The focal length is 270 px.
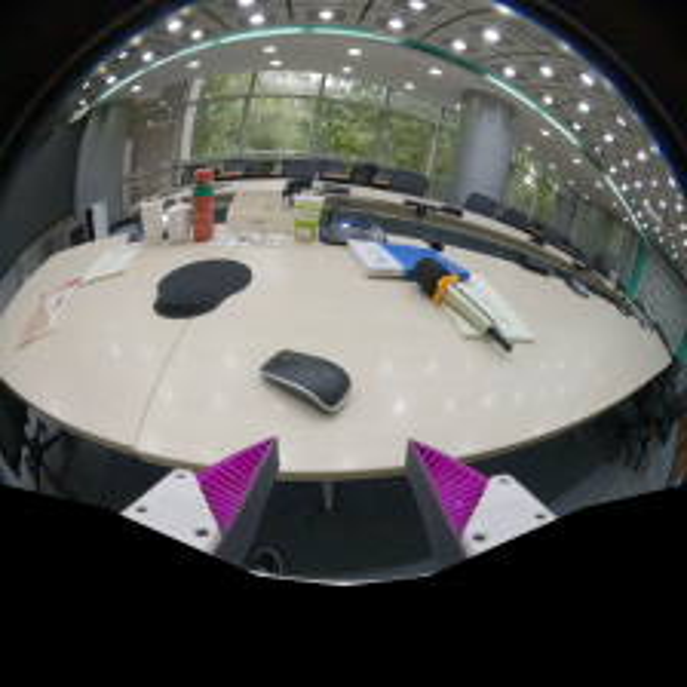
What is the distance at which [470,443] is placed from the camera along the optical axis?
0.920 ft

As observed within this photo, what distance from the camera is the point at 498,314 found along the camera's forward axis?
0.540m

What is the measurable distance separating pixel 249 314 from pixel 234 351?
9.1 centimetres

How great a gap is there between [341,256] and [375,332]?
13.16 inches

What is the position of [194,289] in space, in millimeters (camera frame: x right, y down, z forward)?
(-270, -96, 426)

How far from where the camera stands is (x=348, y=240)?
73.5cm

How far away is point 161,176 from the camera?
11.539 feet

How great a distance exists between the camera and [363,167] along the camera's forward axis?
8.397 ft

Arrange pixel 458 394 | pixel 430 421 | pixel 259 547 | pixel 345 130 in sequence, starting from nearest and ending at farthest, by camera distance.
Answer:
pixel 430 421 → pixel 458 394 → pixel 259 547 → pixel 345 130

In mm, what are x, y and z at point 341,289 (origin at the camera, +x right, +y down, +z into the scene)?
(-4, -105, 526)

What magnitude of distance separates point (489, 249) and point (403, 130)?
3.825m

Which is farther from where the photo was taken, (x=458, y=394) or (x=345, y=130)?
(x=345, y=130)

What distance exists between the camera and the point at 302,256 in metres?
0.646

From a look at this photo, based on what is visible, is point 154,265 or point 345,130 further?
point 345,130

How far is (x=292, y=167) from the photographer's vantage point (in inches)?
96.17

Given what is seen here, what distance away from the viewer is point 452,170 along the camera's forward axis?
3494 millimetres

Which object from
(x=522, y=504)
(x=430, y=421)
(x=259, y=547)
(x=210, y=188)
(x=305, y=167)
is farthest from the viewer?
(x=305, y=167)

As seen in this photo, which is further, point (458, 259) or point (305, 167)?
point (305, 167)

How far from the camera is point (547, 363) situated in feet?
1.435

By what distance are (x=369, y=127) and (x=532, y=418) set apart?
18.894ft

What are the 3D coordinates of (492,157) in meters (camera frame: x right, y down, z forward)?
(2.246, -2.797, 2.827)

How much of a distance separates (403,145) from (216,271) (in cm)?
570.9

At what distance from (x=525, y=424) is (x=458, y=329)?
22.7 cm
